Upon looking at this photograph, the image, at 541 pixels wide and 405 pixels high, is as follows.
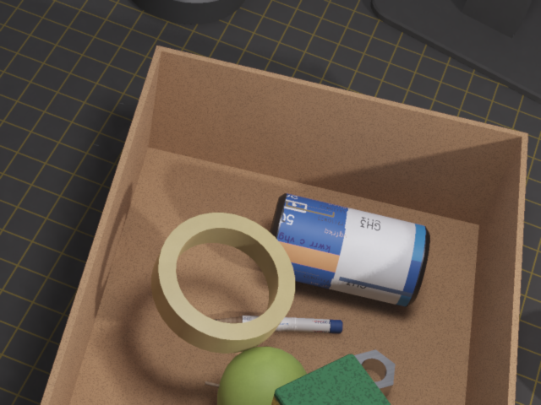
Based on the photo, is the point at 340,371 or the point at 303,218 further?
the point at 303,218

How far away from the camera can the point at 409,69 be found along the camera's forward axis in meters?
1.20

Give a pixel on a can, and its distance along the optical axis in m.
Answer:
(352,249), 0.973 m

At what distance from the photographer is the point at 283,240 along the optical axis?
0.97 meters

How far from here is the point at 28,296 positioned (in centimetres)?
97.4

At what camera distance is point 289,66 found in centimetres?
117.2

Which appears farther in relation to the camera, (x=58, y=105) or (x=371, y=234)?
(x=58, y=105)

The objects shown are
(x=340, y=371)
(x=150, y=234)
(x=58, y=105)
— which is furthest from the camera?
(x=58, y=105)

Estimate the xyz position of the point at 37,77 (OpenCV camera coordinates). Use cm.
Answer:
(-20.4, -11.0, 111.3)

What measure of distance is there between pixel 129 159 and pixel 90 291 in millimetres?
115

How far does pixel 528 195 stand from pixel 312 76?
22.4 cm

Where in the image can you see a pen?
(297,324)

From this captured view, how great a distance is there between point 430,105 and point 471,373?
0.29 metres

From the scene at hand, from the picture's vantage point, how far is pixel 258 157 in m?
1.07

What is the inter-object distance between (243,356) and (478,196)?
276 mm

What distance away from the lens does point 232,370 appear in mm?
891

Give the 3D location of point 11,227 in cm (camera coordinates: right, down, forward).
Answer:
(-20.6, 2.0, 101.1)

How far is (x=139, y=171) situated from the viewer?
1046 mm

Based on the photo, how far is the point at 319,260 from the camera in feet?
3.20
